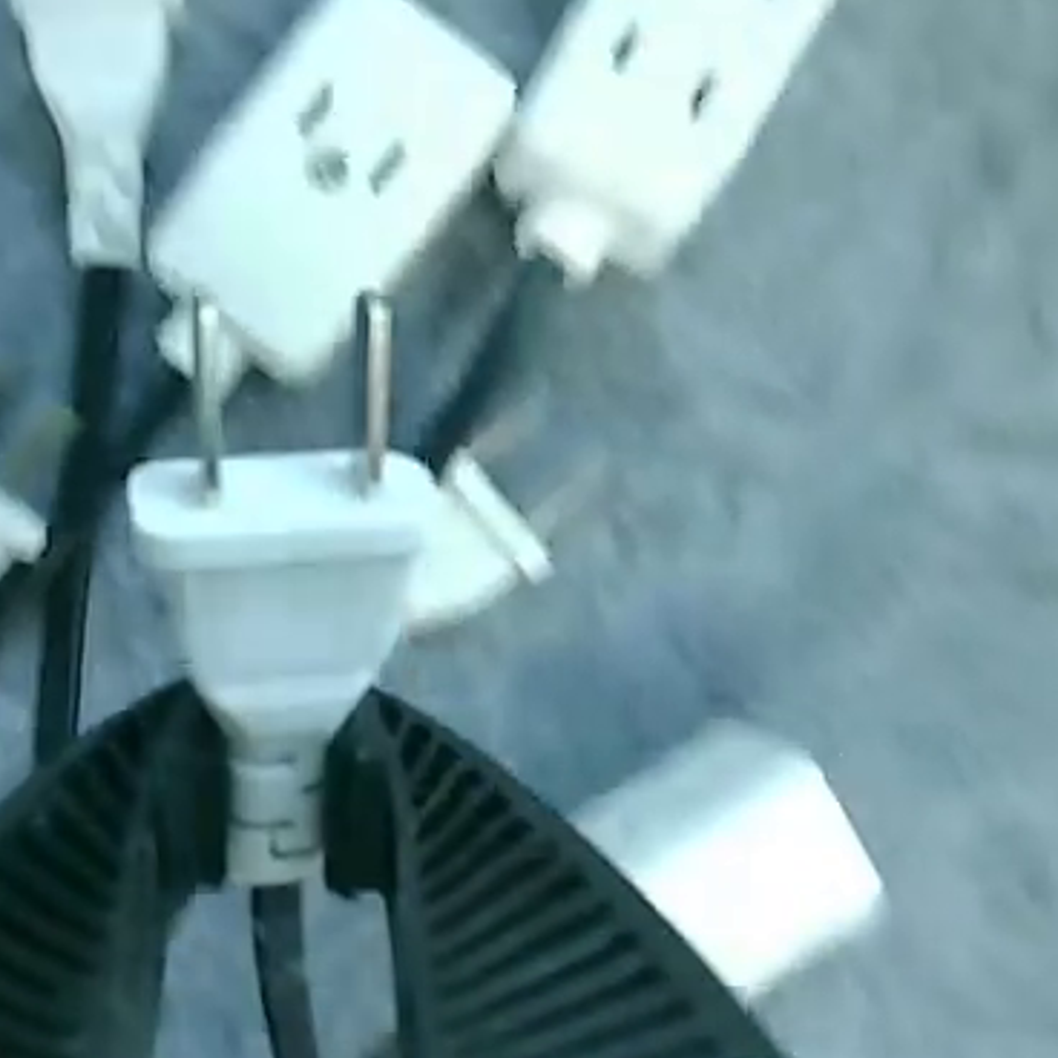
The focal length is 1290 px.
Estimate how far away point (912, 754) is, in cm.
18.6
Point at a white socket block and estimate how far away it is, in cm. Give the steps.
Pixel: (731, 838)
Edge pixels: (672, 757), (804, 963)
Size in the image = sqrt((804 - 672)^2 + (963 - 757)^2) = 245 px
Actual size: about 3.0 cm
Depth = focal length * actual size / size in the image = 1290 * 3.0 / 245 = 15.8 cm
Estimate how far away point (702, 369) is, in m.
0.193
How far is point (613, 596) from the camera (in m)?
0.188
